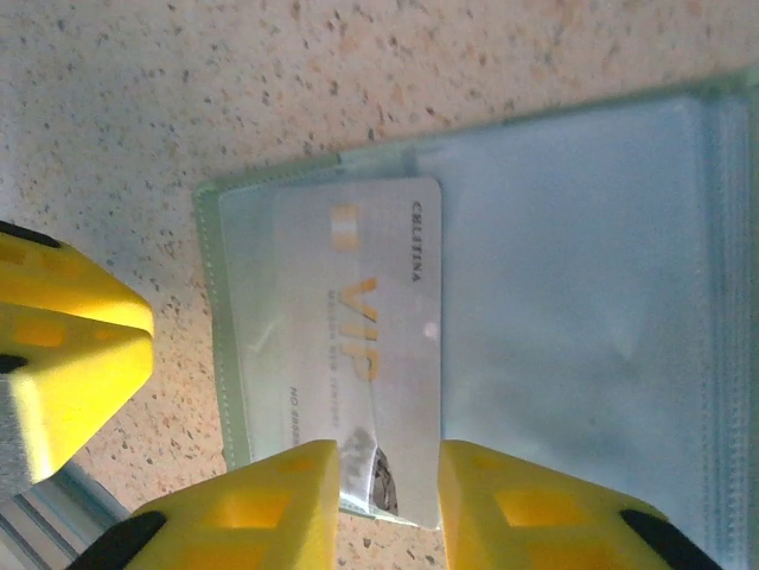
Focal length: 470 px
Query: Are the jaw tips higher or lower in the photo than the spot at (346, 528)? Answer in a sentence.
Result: In the photo, the jaw tips appear higher than the spot at (346, 528).
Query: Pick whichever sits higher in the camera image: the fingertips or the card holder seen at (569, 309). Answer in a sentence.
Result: In the camera image, the card holder seen at (569, 309) appears higher than the fingertips.
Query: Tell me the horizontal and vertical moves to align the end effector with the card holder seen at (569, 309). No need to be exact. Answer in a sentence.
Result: For the TCP to aim directly at the card holder seen at (569, 309), the required in-plane correction is 4 centimeters to the right and 2 centimeters up.
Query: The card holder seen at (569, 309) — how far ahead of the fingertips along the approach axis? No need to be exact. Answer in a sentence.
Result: Only counting the approach direction, the card holder seen at (569, 309) is forward of the fingertip plane by 2 centimeters.
